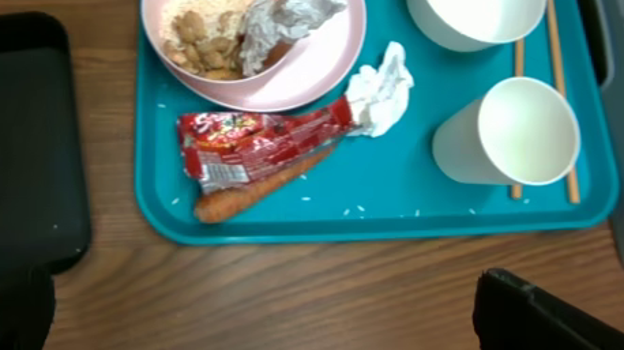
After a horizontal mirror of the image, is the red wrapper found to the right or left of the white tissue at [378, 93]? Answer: Right.
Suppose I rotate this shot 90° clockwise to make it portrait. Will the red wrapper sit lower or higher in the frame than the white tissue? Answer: Higher.
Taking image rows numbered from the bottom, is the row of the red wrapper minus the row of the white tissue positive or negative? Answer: Negative.
